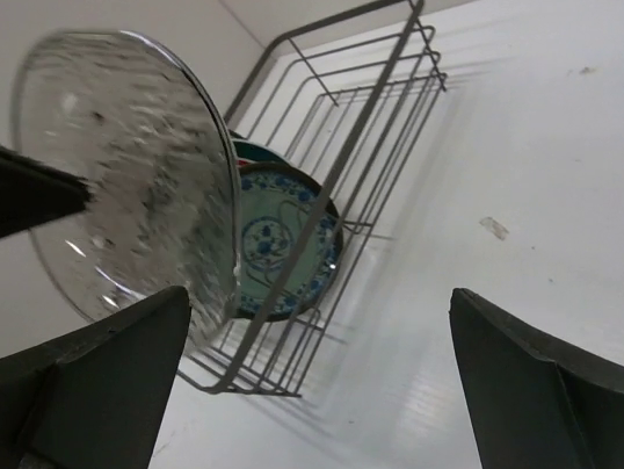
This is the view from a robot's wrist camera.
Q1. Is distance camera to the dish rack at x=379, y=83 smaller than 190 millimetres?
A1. No.

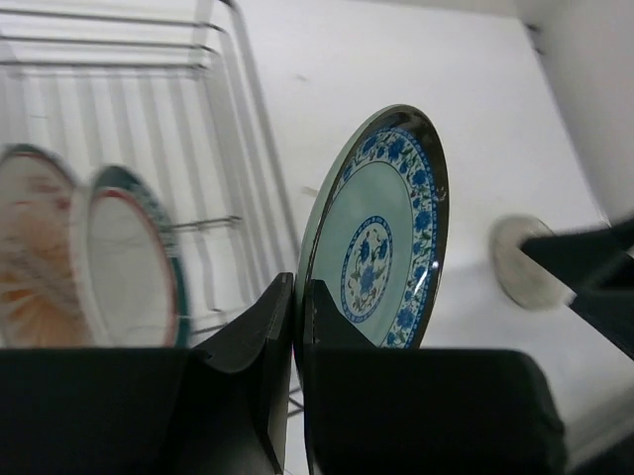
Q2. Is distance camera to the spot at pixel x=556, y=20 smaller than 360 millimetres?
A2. No.

